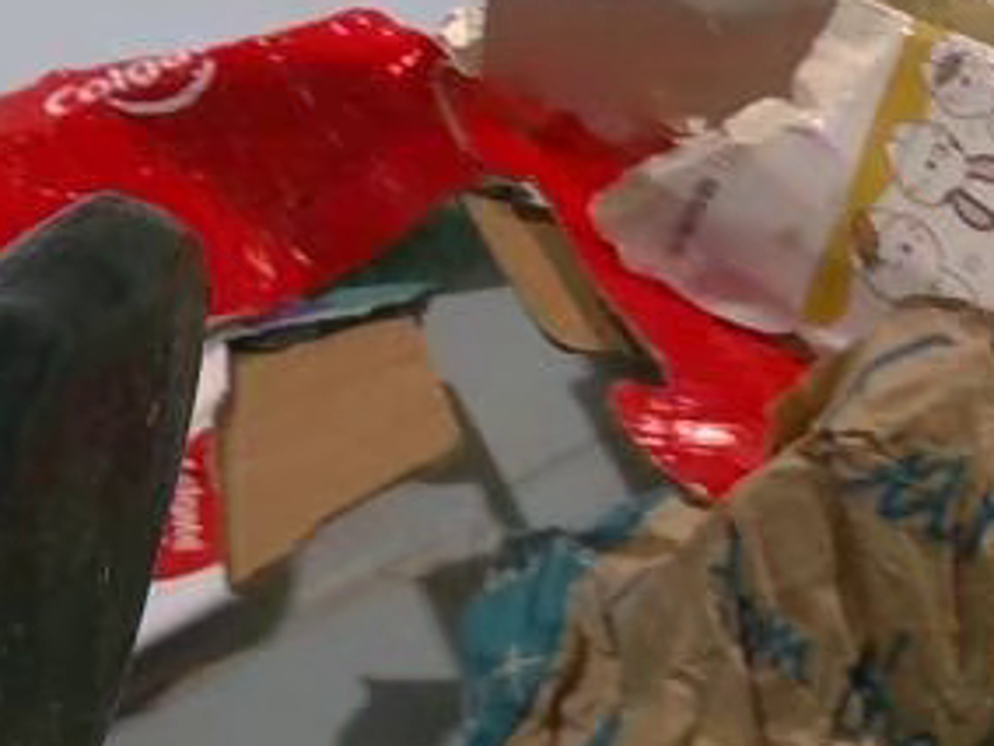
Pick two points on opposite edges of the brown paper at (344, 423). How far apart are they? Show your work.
True size ≈ 3.3 cm
Edges: (221, 475), (437, 384)
Apparent size = sqrt((437 - 221)^2 + (475 - 384)^2) = 234 px
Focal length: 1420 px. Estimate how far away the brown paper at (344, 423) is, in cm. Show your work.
Depth = focal length * true size / apparent size = 1420 * 3.3 / 234 = 20.0 cm
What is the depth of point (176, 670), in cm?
19.6
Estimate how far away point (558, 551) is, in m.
0.184
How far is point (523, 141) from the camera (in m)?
0.259
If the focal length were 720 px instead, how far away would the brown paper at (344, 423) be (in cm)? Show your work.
Depth = focal length * true size / apparent size = 720 * 3.3 / 234 = 10.2 cm
